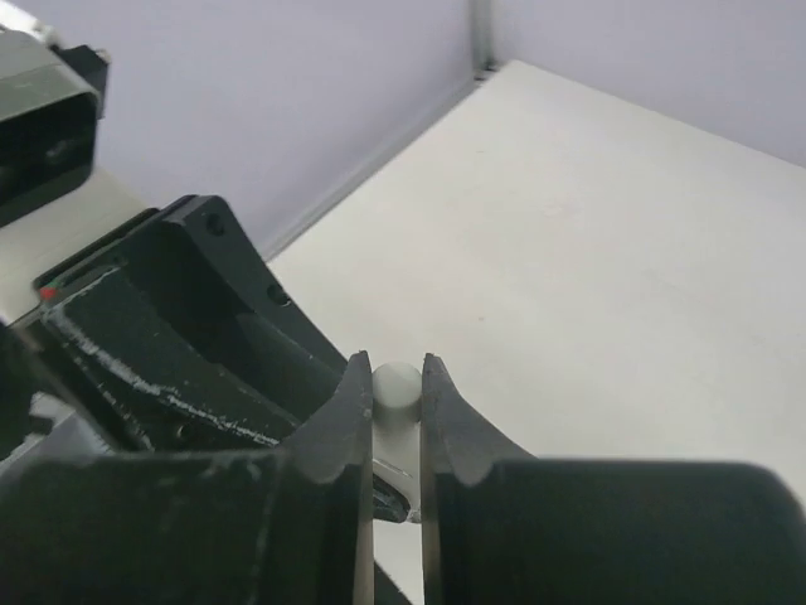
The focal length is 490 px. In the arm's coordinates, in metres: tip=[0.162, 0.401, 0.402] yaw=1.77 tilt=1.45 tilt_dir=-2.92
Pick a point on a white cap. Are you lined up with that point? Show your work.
White cap: pixel (396, 391)
Where the gripper would land if it went straight down: (473, 540)
Offset right in the picture ~ 0.001 m
Offset up in the picture ~ -0.014 m (measured in the arm's xy plane; from this camera angle, the point appears above the landing spot)
Picture right, in the arm's axes = (cos(yaw), sin(yaw)) = (cos(1.77), sin(1.77)) = (-0.198, 0.980)
Picture up, in the arm's axes = (-sin(yaw), cos(yaw)) = (-0.980, -0.198)
Move = offset right * picture right + offset up * picture up = 0.001 * (-0.198, 0.980) + (-0.014) * (-0.980, -0.198) = (0.014, 0.004) m
Target = tip + move = (0.162, 0.401) + (0.014, 0.004) = (0.176, 0.405) m
Length of the move = sqrt(0.014**2 + 0.004**2) = 0.015 m
Lined up (within 0.02 m)? 0.015 < 0.02, so yes
